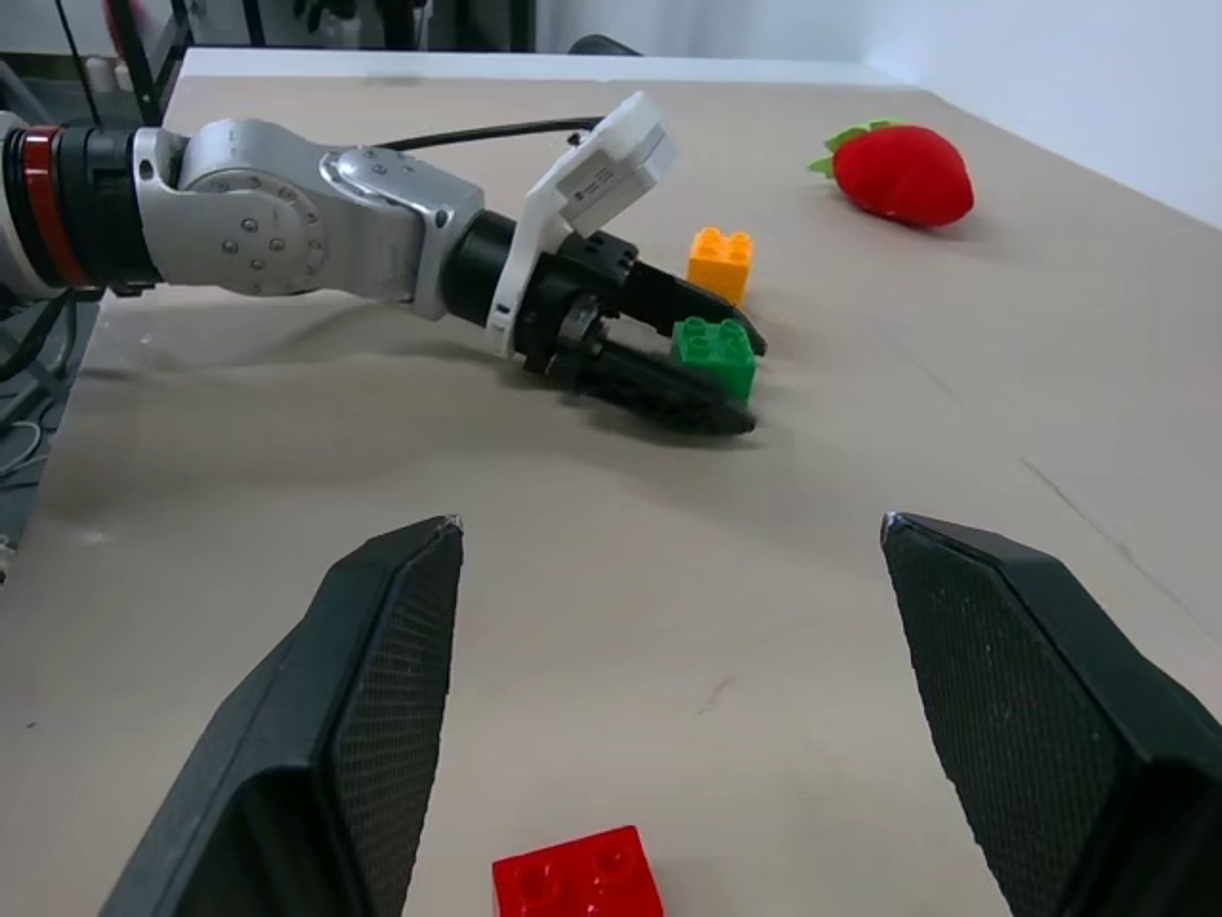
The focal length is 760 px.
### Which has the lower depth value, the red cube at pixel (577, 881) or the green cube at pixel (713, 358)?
It looks like the red cube is nearer.

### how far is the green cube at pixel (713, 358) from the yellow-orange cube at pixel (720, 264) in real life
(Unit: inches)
It comes to 3.3 inches.

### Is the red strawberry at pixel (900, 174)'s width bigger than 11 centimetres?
no

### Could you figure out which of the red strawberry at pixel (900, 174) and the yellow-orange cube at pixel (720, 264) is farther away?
That would be the red strawberry.

